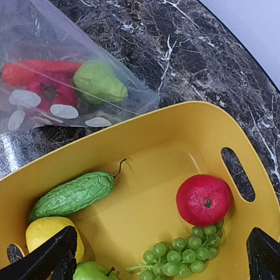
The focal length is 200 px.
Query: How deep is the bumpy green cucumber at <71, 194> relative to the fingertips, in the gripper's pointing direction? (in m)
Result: 0.115 m.
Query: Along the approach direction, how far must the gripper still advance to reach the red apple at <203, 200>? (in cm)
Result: 11.8 cm.
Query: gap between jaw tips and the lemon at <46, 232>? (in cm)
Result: 16.8 cm.
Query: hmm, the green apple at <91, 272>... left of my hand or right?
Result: Left.
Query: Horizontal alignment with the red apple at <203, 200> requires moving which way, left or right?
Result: Right.
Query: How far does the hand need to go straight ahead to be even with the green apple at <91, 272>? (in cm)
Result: 4.3 cm.
